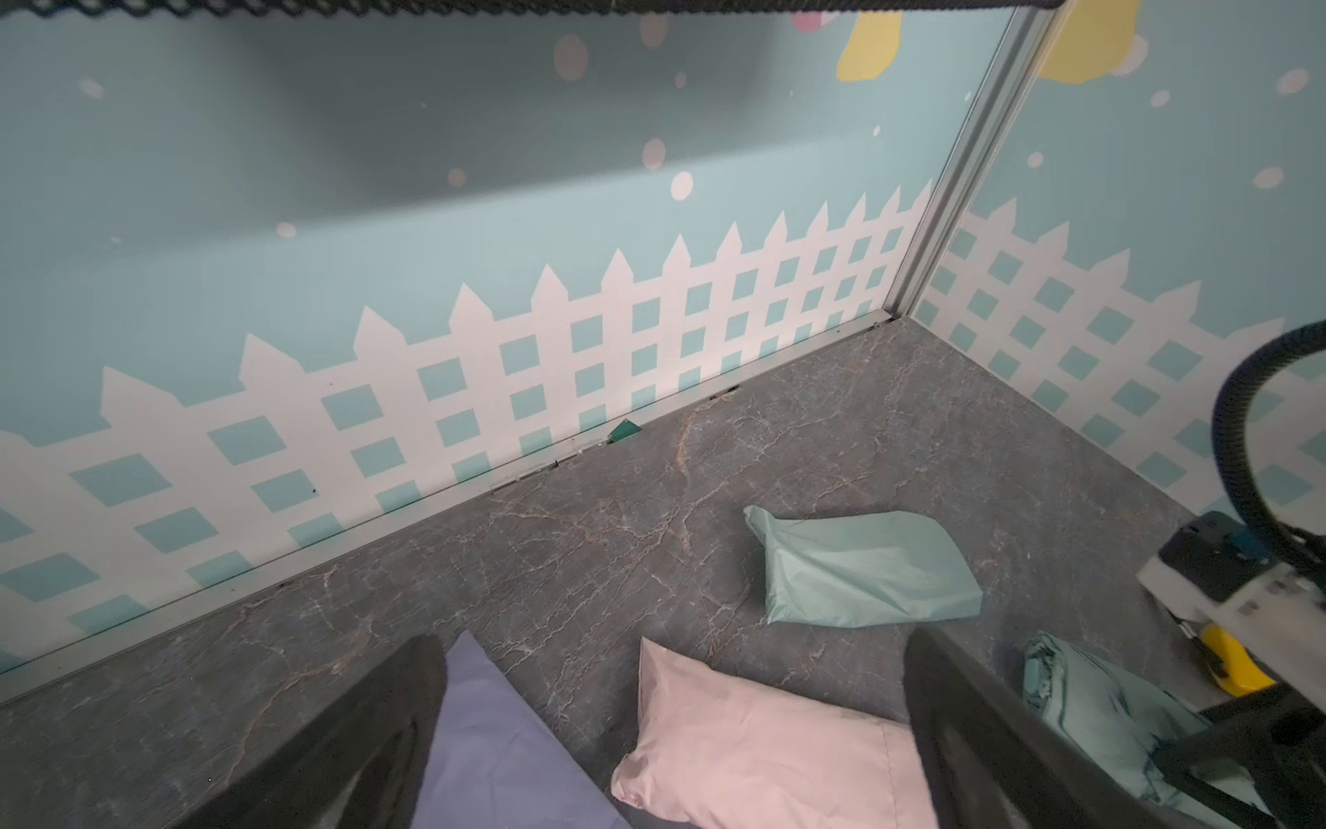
To guide a person at the camera from the empty mint sleeve at [862, 566] to the lilac sleeve at [487, 740], do I say go left or right?
=> left
Should a planner that only sees the left half of the picture be able to grasp the empty mint sleeve at [862, 566]?
=> no
If this photo were flipped upside down, would the empty mint sleeve at [862, 566] appear below the lilac sleeve at [487, 740]?
=> yes
Viewing this image upside down (turned, not mirrored), which side of the pink sleeve at [755, 747] is the lilac sleeve at [487, 740] on, right or left?
=> right
